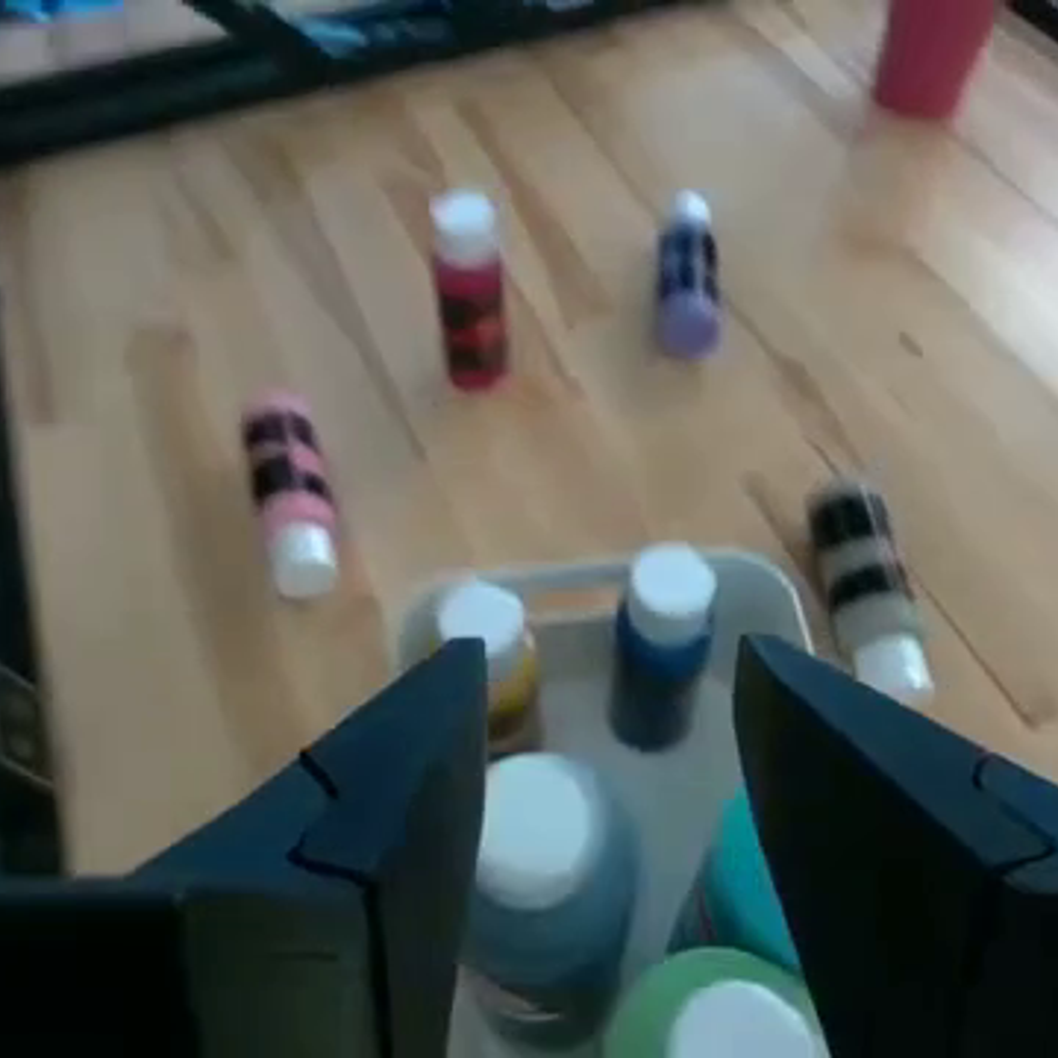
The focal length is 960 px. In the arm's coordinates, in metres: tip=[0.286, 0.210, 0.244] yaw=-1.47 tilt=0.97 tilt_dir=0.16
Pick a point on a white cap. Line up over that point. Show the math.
White cap: pixel (542, 812)
Where the gripper would land: (636, 1015)
Error right in the image ≈ -0.019 m
Error up in the image ≈ 0.020 m
Image right, in the arm's axes = (cos(yaw), sin(yaw)) = (cos(-1.47), sin(-1.47)) = (0.101, -0.995)
Image up, in the arm's axes = (-sin(yaw), cos(yaw)) = (0.995, 0.101)
Move = error right × image right + error up × image up = -0.019 × (0.101, -0.995) + 0.020 × (0.995, 0.101) = (0.018, 0.021) m
Target = tip + move = (0.286, 0.210) + (0.018, 0.021) = (0.304, 0.231) m
Length of the move = √(0.018² + 0.021²) = 0.028 m
Lined up before the move (within 0.02 m)? 0.028 ≥ 0.02, so no
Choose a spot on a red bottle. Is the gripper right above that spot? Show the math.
Red bottle: pixel (459, 210)
Where the gripper would land: (636, 1015)
Error right in the image ≈ -0.061 m
Error up in the image ≈ 0.305 m
Image right, in the arm's axes = (cos(yaw), sin(yaw)) = (cos(-1.47), sin(-1.47)) = (0.101, -0.995)
Image up, in the arm's axes = (-sin(yaw), cos(yaw)) = (0.995, 0.101)
Move = error right × image right + error up × image up = -0.061 × (0.101, -0.995) + 0.305 × (0.995, 0.101) = (0.297, 0.091) m
Target = tip + move = (0.286, 0.210) + (0.297, 0.091) = (0.583, 0.301) m
Length of the move = √(0.297² + 0.091²) = 0.311 m
Lined up (within 0.02 m)? 0.311 ≥ 0.02, so no
